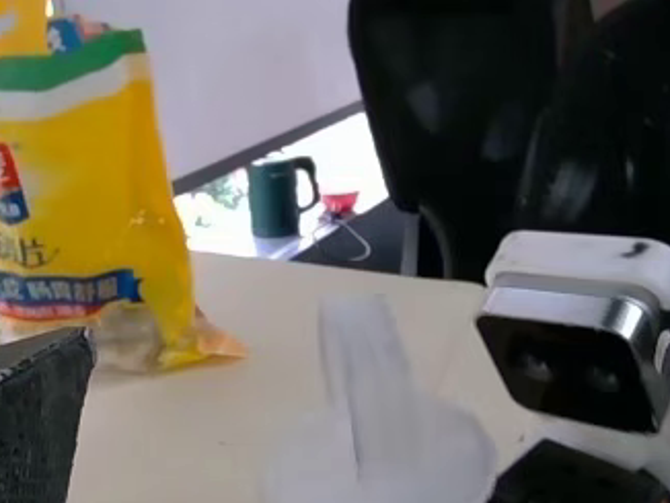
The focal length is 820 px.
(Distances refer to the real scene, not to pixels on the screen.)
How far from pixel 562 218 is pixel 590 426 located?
84.1 cm

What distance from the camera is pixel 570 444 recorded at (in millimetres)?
226

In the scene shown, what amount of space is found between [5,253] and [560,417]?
0.451m

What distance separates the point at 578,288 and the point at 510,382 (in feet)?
0.124

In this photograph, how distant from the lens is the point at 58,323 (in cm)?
57.7

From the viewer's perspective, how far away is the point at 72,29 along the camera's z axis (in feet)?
1.718

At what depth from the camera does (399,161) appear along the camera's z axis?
1.178 m

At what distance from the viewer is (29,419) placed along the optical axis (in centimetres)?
7.9

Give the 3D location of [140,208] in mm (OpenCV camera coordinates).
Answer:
(-138, -30, 571)

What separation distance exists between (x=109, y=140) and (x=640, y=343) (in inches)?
17.02

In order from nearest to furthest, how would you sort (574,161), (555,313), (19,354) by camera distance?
(19,354) → (555,313) → (574,161)

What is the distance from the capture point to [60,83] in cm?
51.8

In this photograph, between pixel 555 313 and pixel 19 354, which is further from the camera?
pixel 555 313

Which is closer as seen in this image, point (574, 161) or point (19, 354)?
point (19, 354)

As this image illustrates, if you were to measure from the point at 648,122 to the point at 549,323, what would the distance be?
0.870 metres

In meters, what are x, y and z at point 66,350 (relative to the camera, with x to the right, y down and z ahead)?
(-0.031, 0.011, 0.091)

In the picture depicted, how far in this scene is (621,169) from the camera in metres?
1.003

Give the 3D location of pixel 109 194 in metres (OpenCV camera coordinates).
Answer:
(-0.155, -0.039, 0.555)

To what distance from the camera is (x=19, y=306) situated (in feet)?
1.889

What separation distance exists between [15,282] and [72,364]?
512mm

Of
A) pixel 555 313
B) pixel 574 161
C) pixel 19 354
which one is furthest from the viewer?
pixel 574 161

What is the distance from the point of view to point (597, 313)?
18.7 cm
